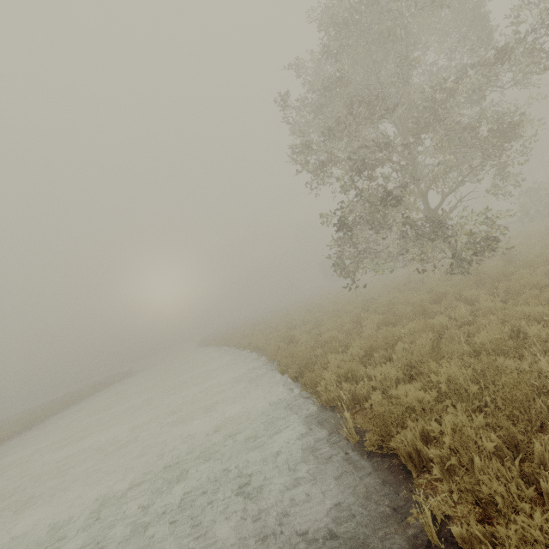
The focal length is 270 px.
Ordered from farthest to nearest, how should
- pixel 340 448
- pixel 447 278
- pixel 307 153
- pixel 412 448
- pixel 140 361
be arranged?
pixel 140 361 > pixel 447 278 > pixel 307 153 > pixel 340 448 > pixel 412 448

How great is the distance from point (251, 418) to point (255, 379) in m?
3.42

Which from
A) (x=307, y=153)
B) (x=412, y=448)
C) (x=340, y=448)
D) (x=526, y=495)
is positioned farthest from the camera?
(x=307, y=153)

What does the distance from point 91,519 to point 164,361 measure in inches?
1287

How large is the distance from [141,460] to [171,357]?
1291 inches

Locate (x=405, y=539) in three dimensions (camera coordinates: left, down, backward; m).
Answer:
(-1.30, 2.62, -2.72)

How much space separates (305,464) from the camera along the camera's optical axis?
15.0ft

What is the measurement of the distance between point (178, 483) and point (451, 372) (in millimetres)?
5603

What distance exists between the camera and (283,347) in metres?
12.5

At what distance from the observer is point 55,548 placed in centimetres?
506

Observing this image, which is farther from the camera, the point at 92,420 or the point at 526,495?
the point at 92,420

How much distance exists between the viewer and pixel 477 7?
10.8 m

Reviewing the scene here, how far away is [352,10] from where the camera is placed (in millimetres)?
9266

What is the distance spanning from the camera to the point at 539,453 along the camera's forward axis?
2684 mm

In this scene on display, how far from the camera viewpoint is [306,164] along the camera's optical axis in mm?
11516

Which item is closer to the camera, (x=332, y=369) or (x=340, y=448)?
(x=340, y=448)

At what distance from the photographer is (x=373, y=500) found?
3307mm

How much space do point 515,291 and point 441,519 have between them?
6658mm

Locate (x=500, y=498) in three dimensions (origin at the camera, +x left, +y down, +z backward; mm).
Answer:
(-1877, 1863, -2279)

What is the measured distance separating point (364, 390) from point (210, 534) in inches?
132

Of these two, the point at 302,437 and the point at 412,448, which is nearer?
the point at 412,448

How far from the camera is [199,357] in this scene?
26359 mm
